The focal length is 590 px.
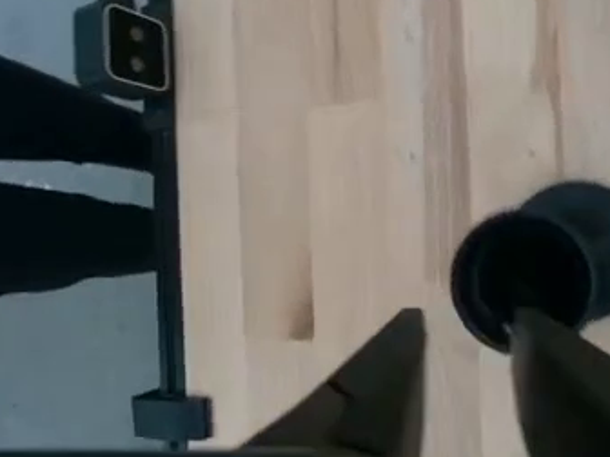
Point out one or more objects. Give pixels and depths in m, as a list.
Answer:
- cup [523,271]: 0.123 m

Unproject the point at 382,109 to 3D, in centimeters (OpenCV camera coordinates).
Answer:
(4.3, -6.5, 31.9)

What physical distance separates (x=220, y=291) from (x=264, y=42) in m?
0.152

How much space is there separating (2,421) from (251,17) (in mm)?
1629

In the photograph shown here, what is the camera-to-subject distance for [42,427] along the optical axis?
159.5 centimetres

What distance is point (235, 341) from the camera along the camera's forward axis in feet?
1.202

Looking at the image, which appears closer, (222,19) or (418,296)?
(418,296)

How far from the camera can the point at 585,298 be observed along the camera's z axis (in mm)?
115

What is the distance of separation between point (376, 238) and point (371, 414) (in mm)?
258

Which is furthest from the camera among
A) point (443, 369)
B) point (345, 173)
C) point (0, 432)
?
point (0, 432)

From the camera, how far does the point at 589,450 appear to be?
6.5cm

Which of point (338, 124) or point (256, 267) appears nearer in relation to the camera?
point (338, 124)

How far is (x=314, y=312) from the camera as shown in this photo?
1.113ft

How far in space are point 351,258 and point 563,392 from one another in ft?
0.840

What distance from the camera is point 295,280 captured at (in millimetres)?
346

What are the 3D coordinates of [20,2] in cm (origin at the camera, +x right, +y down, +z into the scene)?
(-79.6, -64.6, 183.3)

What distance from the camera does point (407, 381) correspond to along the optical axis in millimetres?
74

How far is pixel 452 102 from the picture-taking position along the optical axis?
300 mm
